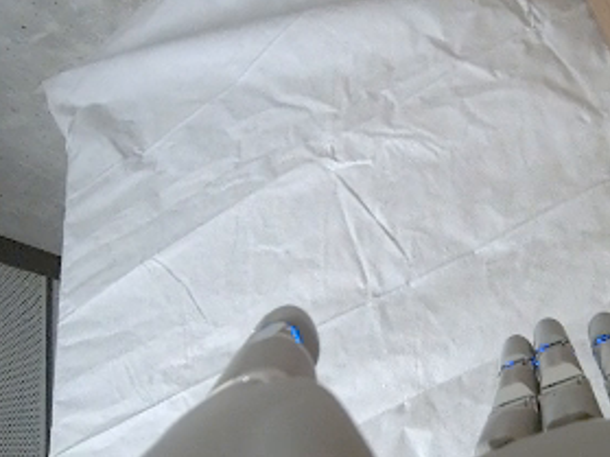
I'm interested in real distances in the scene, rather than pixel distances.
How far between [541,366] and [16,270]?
1.76 meters

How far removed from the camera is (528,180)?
1.648ft

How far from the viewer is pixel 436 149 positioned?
0.57 meters

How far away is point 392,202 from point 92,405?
18.44 inches

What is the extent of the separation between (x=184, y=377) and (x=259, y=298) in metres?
0.13

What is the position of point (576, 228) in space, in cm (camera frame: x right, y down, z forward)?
(27.8, -0.4, 45.3)

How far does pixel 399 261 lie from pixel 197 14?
0.58 metres

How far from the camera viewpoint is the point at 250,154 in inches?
29.12

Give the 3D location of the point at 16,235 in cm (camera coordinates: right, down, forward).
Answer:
(-78.2, 3.7, 168.8)

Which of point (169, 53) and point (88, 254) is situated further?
point (169, 53)

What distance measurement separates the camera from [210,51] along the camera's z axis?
0.87 metres

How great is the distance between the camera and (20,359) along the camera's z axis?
5.080ft

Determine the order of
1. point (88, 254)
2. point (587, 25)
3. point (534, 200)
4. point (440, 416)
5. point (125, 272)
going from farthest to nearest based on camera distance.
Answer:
point (88, 254) > point (125, 272) > point (587, 25) > point (534, 200) > point (440, 416)

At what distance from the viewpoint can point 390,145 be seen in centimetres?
60.6

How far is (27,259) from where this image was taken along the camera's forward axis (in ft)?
5.62

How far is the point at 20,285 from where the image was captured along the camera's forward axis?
165.5cm

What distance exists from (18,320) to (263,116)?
116.6 centimetres

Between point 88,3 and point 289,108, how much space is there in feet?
1.93

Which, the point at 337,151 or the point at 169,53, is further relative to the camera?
the point at 169,53

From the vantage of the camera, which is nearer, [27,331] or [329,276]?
[329,276]

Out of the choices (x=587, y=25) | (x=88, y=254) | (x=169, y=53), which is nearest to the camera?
(x=587, y=25)

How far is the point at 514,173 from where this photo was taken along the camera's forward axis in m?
0.51

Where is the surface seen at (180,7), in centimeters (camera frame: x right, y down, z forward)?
(-18.6, -33.1, 95.7)
